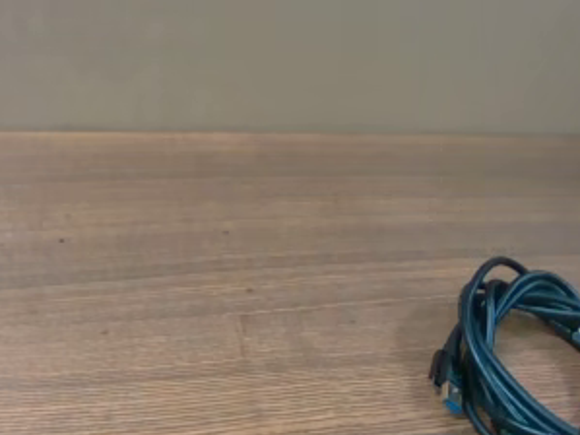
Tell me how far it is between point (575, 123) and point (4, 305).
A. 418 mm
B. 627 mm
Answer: B
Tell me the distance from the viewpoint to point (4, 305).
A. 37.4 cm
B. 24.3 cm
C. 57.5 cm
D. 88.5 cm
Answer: A
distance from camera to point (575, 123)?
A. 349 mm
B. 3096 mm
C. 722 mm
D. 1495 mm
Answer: C
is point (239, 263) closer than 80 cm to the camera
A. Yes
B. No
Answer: A
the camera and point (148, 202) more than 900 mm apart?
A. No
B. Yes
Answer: A
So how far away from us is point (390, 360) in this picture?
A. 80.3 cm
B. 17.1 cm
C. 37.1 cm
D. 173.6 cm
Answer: C
